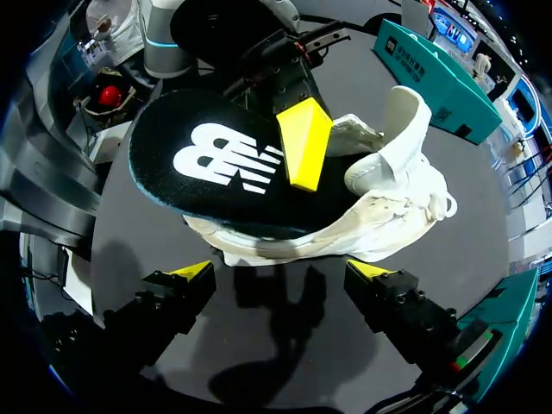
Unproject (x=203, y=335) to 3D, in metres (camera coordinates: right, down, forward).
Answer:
(-0.085, 0.154, 0.153)

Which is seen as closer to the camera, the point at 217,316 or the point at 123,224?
the point at 217,316

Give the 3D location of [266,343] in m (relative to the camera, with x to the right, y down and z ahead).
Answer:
(-0.012, 0.156, 0.153)

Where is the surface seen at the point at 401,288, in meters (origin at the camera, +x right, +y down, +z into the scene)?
(0.055, 0.040, 0.061)

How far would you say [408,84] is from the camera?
0.954 feet

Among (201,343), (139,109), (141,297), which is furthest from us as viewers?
(139,109)

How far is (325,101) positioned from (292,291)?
290 mm

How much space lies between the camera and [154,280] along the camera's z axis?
2.45 inches

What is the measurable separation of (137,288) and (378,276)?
10.35 inches

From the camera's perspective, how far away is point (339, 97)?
0.280 metres

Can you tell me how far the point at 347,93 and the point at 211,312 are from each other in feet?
1.321

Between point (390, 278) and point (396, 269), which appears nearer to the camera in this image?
point (390, 278)

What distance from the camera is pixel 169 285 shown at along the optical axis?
0.202ft

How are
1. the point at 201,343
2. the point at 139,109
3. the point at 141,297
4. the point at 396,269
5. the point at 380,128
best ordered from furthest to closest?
the point at 139,109 → the point at 380,128 → the point at 396,269 → the point at 201,343 → the point at 141,297

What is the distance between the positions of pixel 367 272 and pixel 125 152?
384 millimetres

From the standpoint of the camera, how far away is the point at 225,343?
0.151 m

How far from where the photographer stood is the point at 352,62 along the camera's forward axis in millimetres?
343

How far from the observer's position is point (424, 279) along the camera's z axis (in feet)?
0.563

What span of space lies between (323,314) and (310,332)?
25mm

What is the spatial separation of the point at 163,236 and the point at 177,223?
2.6cm

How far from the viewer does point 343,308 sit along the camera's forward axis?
16.7 centimetres

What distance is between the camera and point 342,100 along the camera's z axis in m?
0.278
